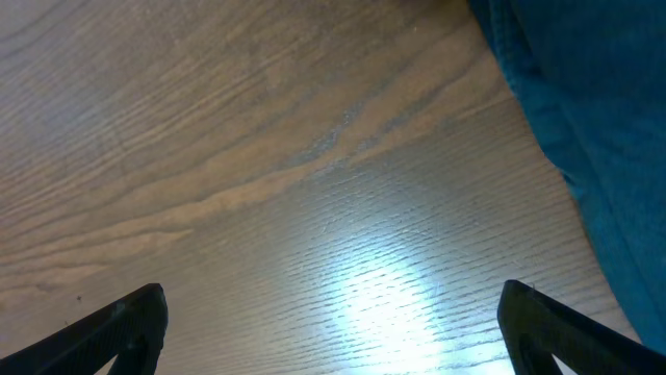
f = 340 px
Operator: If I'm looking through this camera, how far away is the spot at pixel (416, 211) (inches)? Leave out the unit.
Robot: 8.8
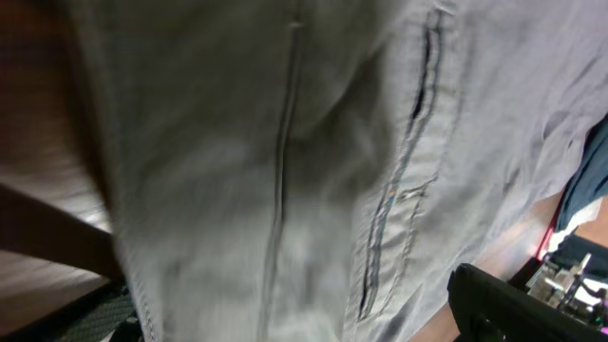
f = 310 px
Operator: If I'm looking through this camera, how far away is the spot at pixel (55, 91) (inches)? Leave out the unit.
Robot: 2.5
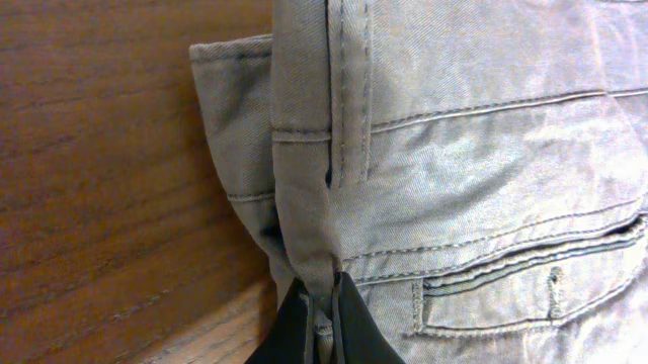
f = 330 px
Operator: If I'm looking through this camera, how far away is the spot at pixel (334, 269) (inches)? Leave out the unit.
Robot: 3.6
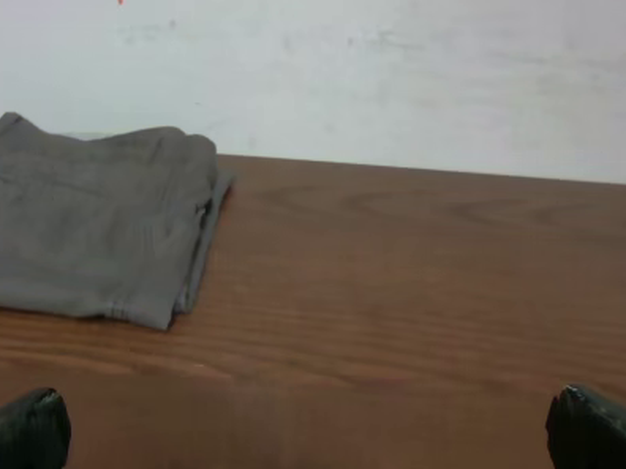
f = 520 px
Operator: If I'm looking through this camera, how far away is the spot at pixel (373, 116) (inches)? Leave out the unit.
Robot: 23.0
